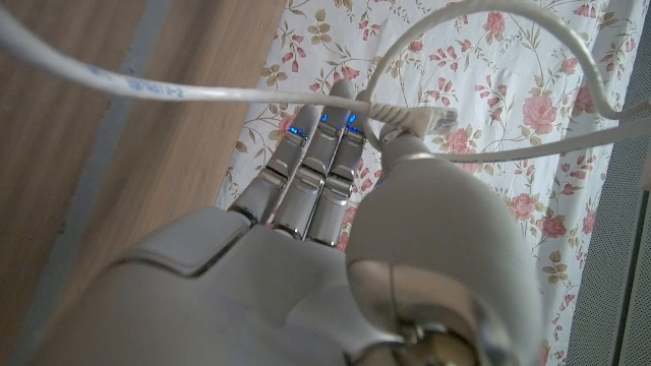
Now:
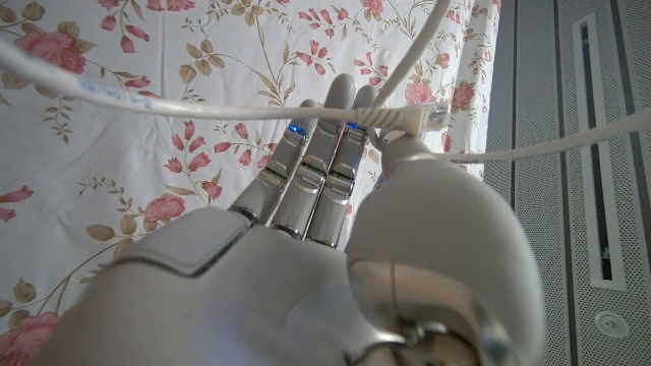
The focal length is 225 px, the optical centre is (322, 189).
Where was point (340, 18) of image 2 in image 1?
[463, 50]
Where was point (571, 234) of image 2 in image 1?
out of view
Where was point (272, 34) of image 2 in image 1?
[409, 80]
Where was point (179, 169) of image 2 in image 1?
[356, 189]
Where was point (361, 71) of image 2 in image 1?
[481, 95]
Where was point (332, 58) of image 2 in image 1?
[455, 89]
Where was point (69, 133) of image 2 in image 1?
hidden
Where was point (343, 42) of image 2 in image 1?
[465, 72]
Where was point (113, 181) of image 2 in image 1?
hidden
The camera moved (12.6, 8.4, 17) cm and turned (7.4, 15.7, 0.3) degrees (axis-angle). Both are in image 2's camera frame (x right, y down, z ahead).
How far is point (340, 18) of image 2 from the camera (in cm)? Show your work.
Match in image 1: (463, 50)
Lens distortion: small, but non-square pixels can throw off triangulation
Estimated depth ≈ 42.7 cm
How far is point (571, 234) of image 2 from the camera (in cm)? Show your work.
Match in image 1: out of view, so can't triangulate
Estimated depth ≈ 89.6 cm
